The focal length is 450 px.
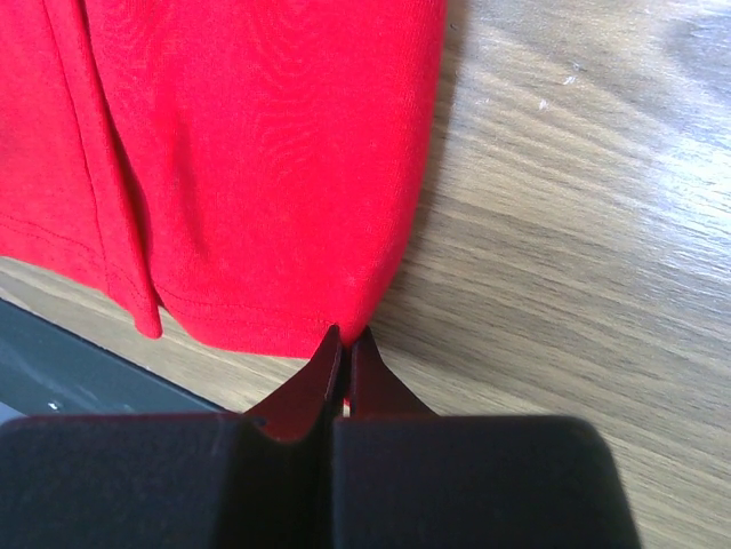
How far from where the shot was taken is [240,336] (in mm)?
165

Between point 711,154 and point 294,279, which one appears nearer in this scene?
point 711,154

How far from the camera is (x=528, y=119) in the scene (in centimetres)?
9.7

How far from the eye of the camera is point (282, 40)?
10.5 centimetres

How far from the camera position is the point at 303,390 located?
3.62 inches

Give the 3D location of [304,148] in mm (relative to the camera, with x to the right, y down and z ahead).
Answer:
(-17, -34, 118)

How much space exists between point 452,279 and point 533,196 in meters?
0.033

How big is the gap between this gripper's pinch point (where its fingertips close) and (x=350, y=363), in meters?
0.035

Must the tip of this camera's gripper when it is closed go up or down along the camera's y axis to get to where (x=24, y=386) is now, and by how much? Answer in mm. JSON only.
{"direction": "down", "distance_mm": 54}

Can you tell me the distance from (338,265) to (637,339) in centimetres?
8.2

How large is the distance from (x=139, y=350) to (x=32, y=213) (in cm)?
7.6

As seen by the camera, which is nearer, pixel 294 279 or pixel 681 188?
pixel 681 188

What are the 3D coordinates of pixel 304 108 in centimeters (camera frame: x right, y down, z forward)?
(-1.6, -4.2, 11.2)

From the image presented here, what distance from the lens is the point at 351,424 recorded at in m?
0.034

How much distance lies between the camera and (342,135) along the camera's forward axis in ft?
0.366

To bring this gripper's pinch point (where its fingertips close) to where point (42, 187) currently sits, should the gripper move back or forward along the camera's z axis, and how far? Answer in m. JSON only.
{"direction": "forward", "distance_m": 0.022}

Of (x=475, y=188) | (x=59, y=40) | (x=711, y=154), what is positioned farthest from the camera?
(x=59, y=40)

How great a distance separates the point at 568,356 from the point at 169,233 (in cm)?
13.0

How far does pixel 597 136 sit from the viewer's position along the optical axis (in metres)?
0.093

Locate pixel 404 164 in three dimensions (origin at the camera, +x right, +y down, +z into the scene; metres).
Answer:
(0.009, -0.027, 0.108)

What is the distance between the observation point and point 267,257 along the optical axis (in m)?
0.143

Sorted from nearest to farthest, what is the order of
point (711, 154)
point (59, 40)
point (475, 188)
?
point (711, 154) < point (475, 188) < point (59, 40)

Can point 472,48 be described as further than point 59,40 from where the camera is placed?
No

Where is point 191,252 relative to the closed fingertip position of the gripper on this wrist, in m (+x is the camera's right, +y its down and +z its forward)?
(-0.054, -0.028, 0.003)

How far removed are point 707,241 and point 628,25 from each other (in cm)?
4.9

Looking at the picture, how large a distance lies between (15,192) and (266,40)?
0.141 metres

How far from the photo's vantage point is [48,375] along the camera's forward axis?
0.276 metres
